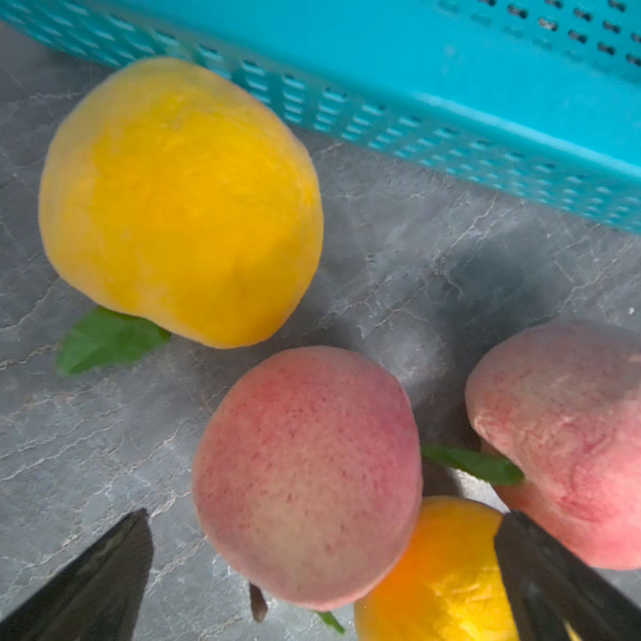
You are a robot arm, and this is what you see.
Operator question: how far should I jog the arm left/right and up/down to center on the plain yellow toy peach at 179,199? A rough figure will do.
left 1in, then up 3in
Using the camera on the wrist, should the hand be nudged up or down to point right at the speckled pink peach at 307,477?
up
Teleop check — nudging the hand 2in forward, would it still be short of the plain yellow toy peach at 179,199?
nope
